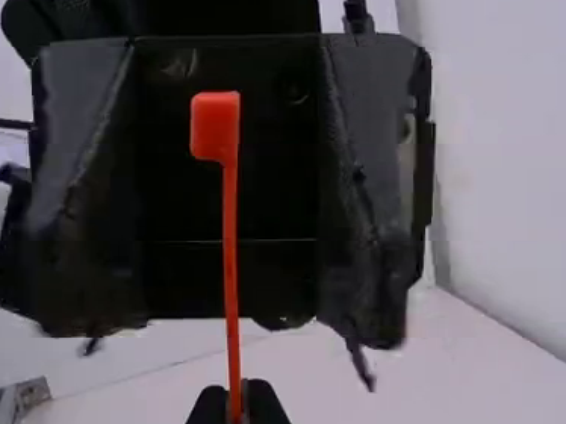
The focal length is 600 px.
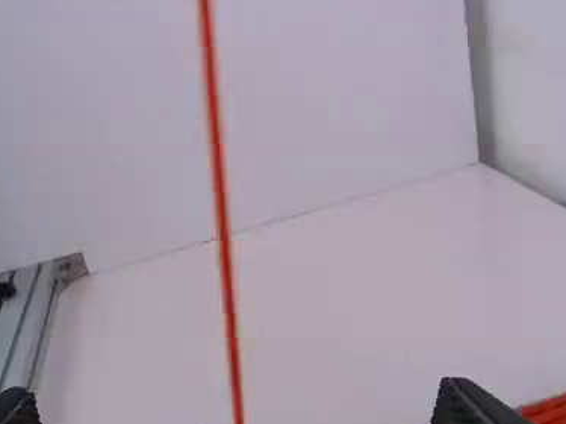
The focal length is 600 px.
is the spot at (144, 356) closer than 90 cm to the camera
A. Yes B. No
A

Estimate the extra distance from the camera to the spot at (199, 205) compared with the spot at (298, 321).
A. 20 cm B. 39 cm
A

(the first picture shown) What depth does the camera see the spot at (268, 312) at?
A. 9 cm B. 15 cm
B

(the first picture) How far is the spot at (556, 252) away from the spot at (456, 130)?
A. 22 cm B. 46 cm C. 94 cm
A

